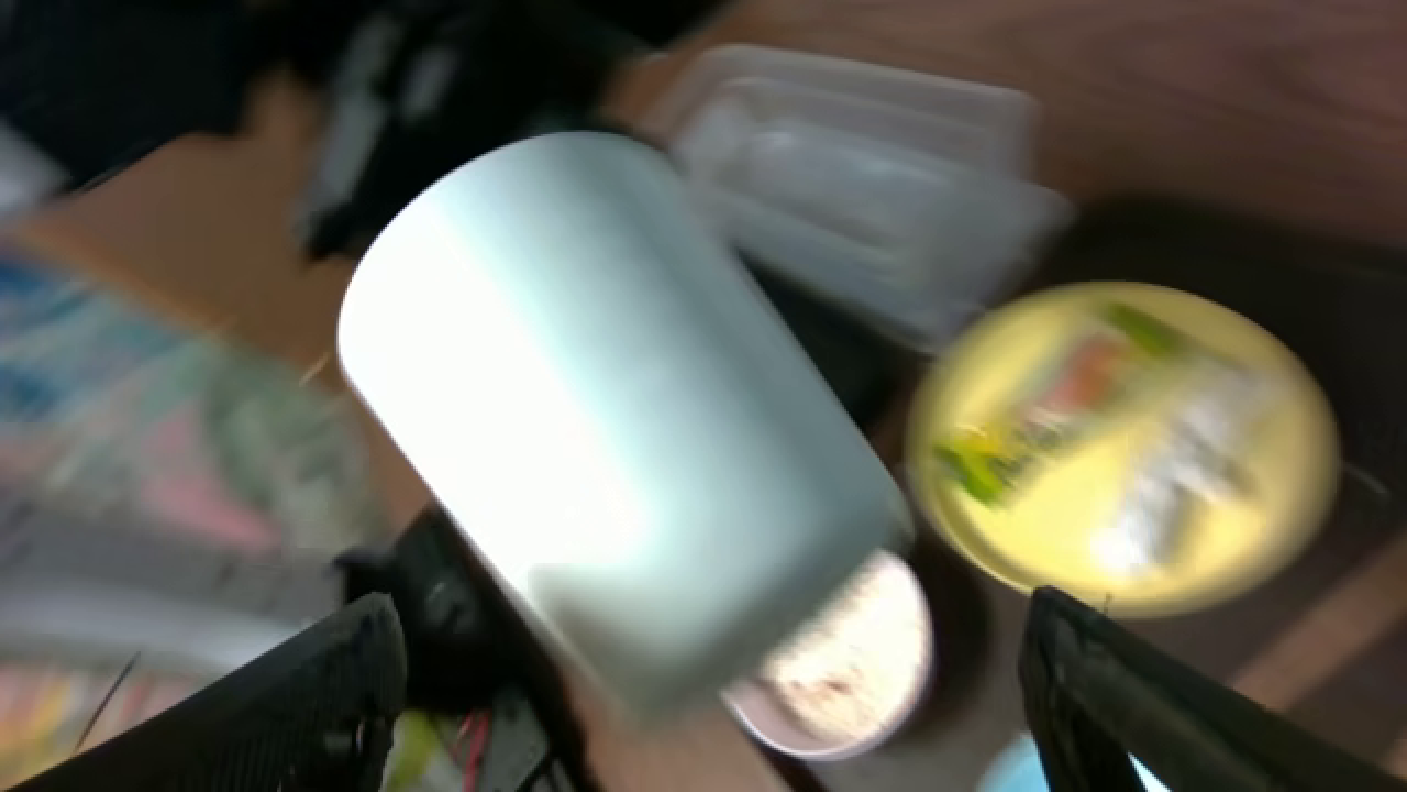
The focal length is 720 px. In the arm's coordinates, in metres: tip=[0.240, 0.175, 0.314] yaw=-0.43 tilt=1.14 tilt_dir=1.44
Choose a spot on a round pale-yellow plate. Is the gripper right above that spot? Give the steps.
Round pale-yellow plate: at (1023, 537)
Going straight down, the gripper lands: below the picture
Gap right in the picture ≈ 0.005 m
Gap up in the picture ≈ 0.135 m
Picture right, in the arm's axes = (cos(yaw), sin(yaw)) = (cos(-0.43), sin(-0.43)) = (0.909, -0.417)
Picture up, in the arm's axes = (-sin(yaw), cos(yaw)) = (0.417, 0.909)
Move = gap right * picture right + gap up * picture up = 0.005 * (0.909, -0.417) + 0.135 * (0.417, 0.909) = (0.061, 0.121) m
Target = tip + move = (0.240, 0.175) + (0.061, 0.121) = (0.301, 0.296) m
Length of the move = sqrt(0.061^2 + 0.121^2) = 0.136 m
Lined up (within 0.02 m)? 0.136 >= 0.02, so no
